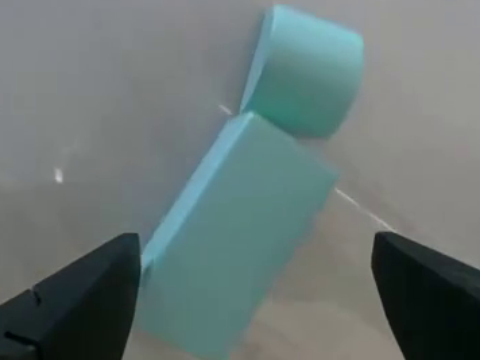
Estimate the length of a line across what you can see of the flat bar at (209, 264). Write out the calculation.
Real size ~ 6.7 cm
Edge pixels: (164, 337), (290, 138)
Apparent size = sqrt((290 - 164)**2 + (337 - 138)**2) = 236 px
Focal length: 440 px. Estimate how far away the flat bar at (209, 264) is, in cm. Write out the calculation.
Distance = focal length * real size / apparent size = 440 * 6.7 / 236 = 12.5 cm
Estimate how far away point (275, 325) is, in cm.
15.9
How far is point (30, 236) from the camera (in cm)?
14.6
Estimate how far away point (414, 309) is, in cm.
9.3
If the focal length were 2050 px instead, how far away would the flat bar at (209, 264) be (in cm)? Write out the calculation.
Distance = focal length * real size / apparent size = 2050 * 6.7 / 236 = 58.2 cm
